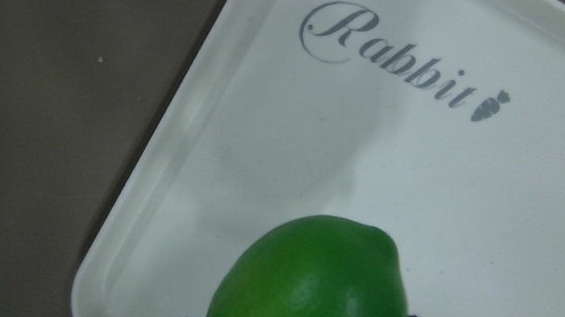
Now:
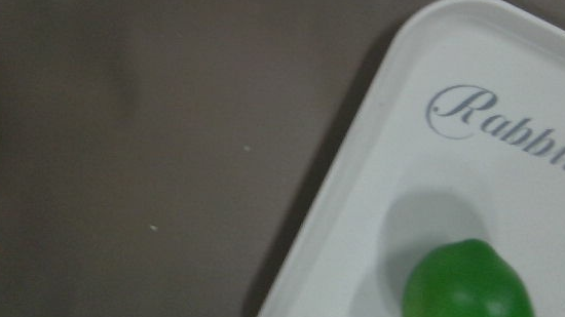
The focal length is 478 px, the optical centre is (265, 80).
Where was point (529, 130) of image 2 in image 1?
[413, 58]
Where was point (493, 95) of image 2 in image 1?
[375, 16]
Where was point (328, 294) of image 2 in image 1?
[182, 233]
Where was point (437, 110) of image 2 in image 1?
[311, 28]
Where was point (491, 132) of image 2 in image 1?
[370, 58]
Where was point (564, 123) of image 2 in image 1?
[452, 53]
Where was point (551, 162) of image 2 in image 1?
[435, 97]
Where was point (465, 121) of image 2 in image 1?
[342, 43]
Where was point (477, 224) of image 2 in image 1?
[347, 160]
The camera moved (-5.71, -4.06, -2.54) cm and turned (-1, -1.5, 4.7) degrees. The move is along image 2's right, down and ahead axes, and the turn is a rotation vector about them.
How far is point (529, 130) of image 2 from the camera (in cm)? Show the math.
Match in image 1: (413, 58)
Lens distortion: small
Corrected for the turn = (413, 58) rotated by (1, 1.5, -4.7) degrees = (424, 37)
Shift in x = 424 − 529 = -105 px
Pixels from centre = 424 − 265 = 159 px
Depth = (focal length × move right − pixels from centre × move ahead) / shift = (478 × (-5.71) − 159 × (-2.54)) / (-105) = (-2729.38 − (-403.86)) / (-105) = -2325.52 / (-105) = 22.1 cm
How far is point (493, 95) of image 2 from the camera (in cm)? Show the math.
Match in image 1: (375, 16)
Lens distortion: small
Corrected for the turn = (375, 16) rotated by (1, 1.5, -4.7) degrees = (383, -2)
Shift in x = 383 − 493 = -110 px
Pixels from centre = 383 − 265 = 118 px
Depth = (focal length × move right − pixels from centre × move ahead) / shift = (478 × (-5.71) − 118 × (-2.54)) / (-110) = (-2729.38 − (-299.72)) / (-110) = -2429.66 / (-110) = 22.1 cm
